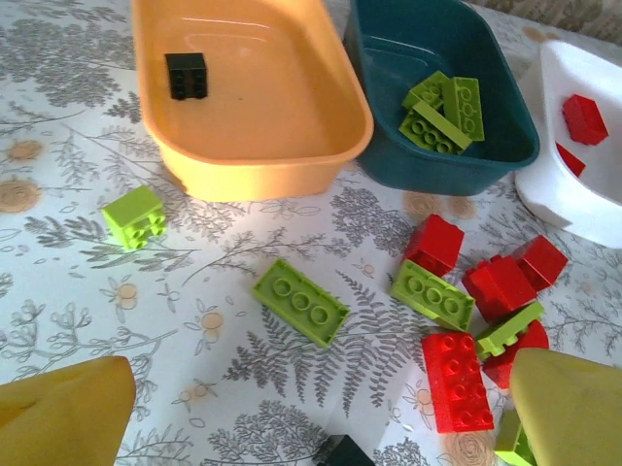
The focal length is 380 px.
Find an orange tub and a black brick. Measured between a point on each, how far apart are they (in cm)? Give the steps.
Orange tub: at (273, 175), depth ≈ 25.9 cm
Black brick: at (186, 74), depth ≈ 31.0 cm
Difference in the image plane ≈ 12.0 cm
Depth difference = 31.0 - 25.9 = 5.1 cm
Distance = √(difference in the image plane² + depth difference²) = √(12.0² + 5.1²) = 13.0 cm
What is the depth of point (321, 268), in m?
0.291
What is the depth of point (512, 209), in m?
0.379
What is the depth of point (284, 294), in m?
0.260
